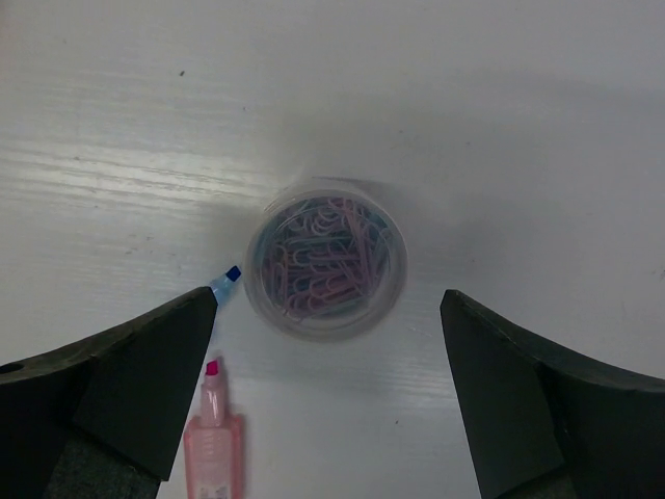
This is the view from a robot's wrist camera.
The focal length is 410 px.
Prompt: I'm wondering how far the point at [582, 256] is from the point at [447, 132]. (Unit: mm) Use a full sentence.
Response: The point at [447, 132] and the point at [582, 256] are 97 mm apart.

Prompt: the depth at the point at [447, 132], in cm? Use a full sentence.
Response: The camera is separated from the point at [447, 132] by 19.0 cm.

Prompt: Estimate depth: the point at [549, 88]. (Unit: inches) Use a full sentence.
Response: The point at [549, 88] is at a depth of 7.6 in.

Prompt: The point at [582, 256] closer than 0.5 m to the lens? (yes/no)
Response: yes

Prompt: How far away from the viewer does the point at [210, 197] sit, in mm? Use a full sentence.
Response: From the viewpoint of this photo, the point at [210, 197] is 182 mm away.

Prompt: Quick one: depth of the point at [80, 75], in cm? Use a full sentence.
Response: The camera sees the point at [80, 75] at a depth of 16.6 cm.

